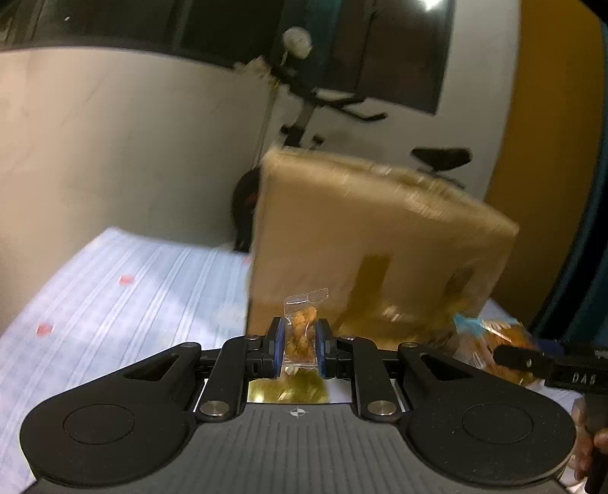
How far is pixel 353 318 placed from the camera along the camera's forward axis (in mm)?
298

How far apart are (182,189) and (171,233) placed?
21.4cm

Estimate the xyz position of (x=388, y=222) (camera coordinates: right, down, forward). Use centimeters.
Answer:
(8.1, -2.9, 24.9)

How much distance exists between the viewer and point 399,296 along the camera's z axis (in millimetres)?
289

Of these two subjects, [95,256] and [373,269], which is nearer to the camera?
[373,269]

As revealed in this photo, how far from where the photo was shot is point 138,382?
63 millimetres

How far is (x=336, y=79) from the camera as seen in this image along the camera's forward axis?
1.400 metres

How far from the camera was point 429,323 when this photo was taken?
1.014 ft

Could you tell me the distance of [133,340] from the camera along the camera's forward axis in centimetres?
29.8

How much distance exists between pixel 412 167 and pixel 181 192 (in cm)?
107.3

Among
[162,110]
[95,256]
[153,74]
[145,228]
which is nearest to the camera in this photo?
[95,256]

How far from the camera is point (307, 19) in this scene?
4.480 ft

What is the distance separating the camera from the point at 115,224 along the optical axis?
0.950 m

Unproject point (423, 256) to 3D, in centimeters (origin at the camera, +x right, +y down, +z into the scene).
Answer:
(12.5, 0.2, 26.8)

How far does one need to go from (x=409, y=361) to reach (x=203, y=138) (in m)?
1.327

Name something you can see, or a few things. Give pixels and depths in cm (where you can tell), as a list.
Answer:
- bread pack (490, 342)
- light blue striped cloth (132, 296): 37.0 cm
- yellow panel (550, 151)
- tall cardboard box (361, 243): 25.8 cm

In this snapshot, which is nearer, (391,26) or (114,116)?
(114,116)

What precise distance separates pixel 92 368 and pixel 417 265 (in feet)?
1.224
